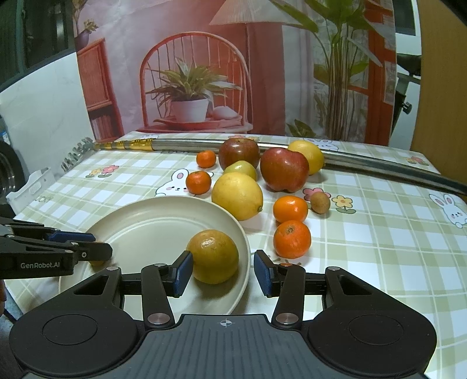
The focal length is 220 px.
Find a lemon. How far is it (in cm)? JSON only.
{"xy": [313, 154], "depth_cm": 30.6}
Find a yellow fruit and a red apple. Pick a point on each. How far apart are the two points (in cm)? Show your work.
Yellow fruit: at (235, 192), depth ≈ 23.9 cm
Red apple: at (284, 169), depth ≈ 27.4 cm
Offset across the image ≈ 7.3 cm
Depth offset = 27.4 − 23.9 = 3.5 cm
Total distance = √(offset across the image² + depth offset²) = √(7.3² + 3.5²) = 8.1 cm
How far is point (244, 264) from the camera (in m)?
0.19
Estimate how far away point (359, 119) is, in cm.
57.9
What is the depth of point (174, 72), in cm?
64.7
